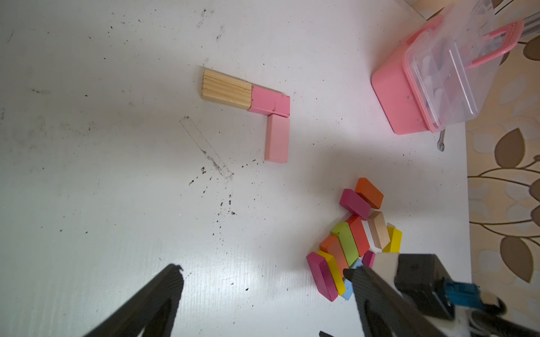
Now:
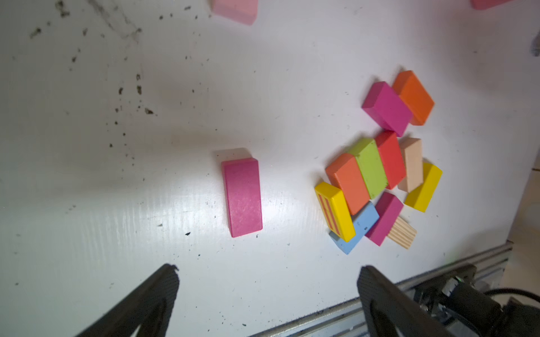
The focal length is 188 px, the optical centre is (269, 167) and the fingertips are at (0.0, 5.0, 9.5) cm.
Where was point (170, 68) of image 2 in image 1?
[244, 189]
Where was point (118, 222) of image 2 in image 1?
[210, 282]
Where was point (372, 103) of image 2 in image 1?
[344, 200]
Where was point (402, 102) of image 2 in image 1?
[362, 197]
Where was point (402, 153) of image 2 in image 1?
[371, 223]
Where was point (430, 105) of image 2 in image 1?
[381, 196]
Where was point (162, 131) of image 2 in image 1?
[238, 223]
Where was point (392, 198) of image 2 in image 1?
[372, 254]
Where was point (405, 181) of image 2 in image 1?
[378, 241]
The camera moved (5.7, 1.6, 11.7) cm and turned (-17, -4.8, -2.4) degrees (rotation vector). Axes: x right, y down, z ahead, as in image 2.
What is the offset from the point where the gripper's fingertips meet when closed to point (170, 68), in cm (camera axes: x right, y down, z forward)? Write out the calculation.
In image 1: (244, 189)
Lens distortion: small
With the camera's turn undone = (244, 189) rotated by (17, 4.8, 2.4) degrees = (260, 132)
Shift in x = 260 - 170 = 90 px
Pixels from centre = 260 - 269 = -9 px
Depth = (focal length * move right - pixels from centre * move ahead) / shift = (188 * 5.7 - (-9) * 11.7) / 90 = (1071.6 - (-105.3)) / 90 = 1176.9 / 90 = 13.1 cm
Right of the camera ≈ -6.8 cm
Down from the camera ≈ -6.5 cm
Offset = (right, down, depth) - fingertips = (-6.8, -6.5, 13.1) - (0.0, 5.0, 9.5) = (-6.8, -11.5, 3.6) cm
Between the fingers? no
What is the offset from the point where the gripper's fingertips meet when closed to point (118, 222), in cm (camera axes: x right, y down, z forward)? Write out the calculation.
In image 1: (210, 282)
Lens distortion: small
With the camera's turn undone = (210, 282) rotated by (17, 4.8, 2.4) degrees = (230, 212)
Shift in x = 230 - 118 = 112 px
Pixels from centre = 230 - 269 = -39 px
Depth = (focal length * move right - pixels from centre * move ahead) / shift = (188 * 5.7 - (-39) * 11.7) / 112 = (1071.6 - (-456.3)) / 112 = 1527.9 / 112 = 13.6 cm
Right of the camera ≈ -10.9 cm
Down from the camera ≈ 3.7 cm
Offset = (right, down, depth) - fingertips = (-10.9, 3.7, 13.6) - (0.0, 5.0, 9.5) = (-10.9, -1.3, 4.1) cm
Between the fingers? no
